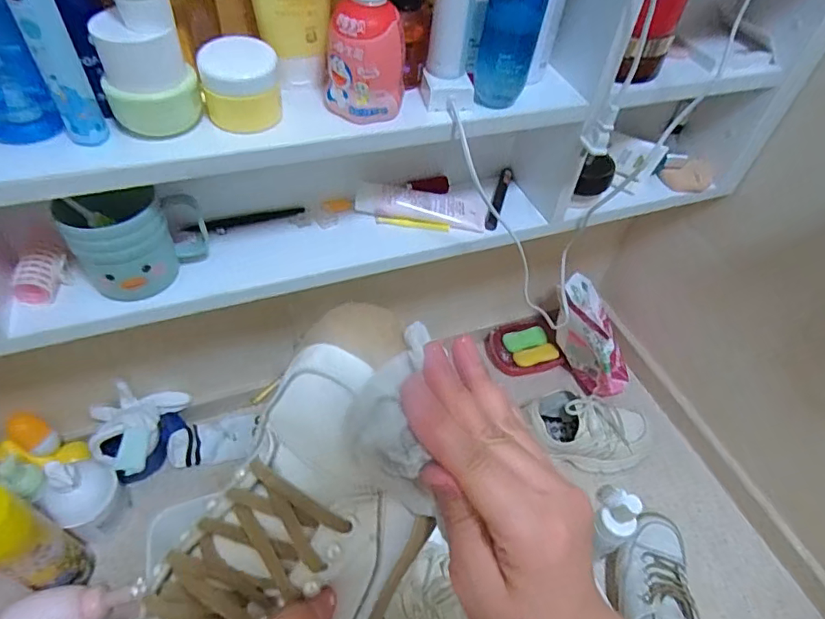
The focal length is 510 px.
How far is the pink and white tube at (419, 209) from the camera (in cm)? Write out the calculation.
Edges: (355, 196), (484, 216)
Physical size across the line of sight ≈ 14.9 cm
Apparent size = √((484 − 355)² + (216 − 196)²) = 131 px
Distance = focal length × physical size / apparent size = 510 × 14.9 / 131 = 58.0 cm
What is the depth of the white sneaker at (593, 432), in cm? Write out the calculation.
Edges: (522, 407), (647, 453)
Physical size across the line of sight ≈ 20.9 cm
Apparent size = √((647 − 522)² + (453 − 407)²) = 133 px
Distance = focal length × physical size / apparent size = 510 × 20.9 / 133 = 80.1 cm
